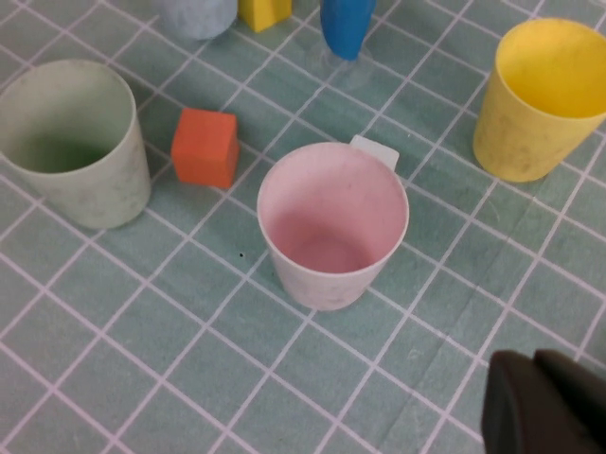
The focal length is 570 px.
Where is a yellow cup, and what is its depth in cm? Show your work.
Pixel: (545, 94)
Endpoints: (525, 181), (568, 21)
Size in pixels = sqrt((568 - 525)^2 + (181 - 21)^2) = 166 px
Real size: about 10.6 cm
Depth = focal length * real size / size in pixels = 570 * 10.6 / 166 = 36.4 cm
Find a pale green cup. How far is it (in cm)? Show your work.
Pixel: (70, 131)
Endpoints: (54, 63), (87, 226)
Size in pixels = sqrt((87 - 54)^2 + (226 - 63)^2) = 166 px
Real size: about 10.3 cm
Depth = focal length * real size / size in pixels = 570 * 10.3 / 166 = 35.4 cm
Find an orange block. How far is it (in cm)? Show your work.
Pixel: (204, 151)
Endpoints: (200, 183), (210, 111)
Size in pixels = sqrt((210 - 200)^2 + (183 - 111)^2) = 73 px
Real size: about 5.0 cm
Depth = focal length * real size / size in pixels = 570 * 5.0 / 73 = 39.0 cm
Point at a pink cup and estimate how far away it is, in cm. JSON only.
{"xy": [333, 205], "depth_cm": 35.9}
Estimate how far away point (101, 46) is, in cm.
45.7
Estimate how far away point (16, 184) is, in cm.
40.2
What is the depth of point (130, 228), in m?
0.390
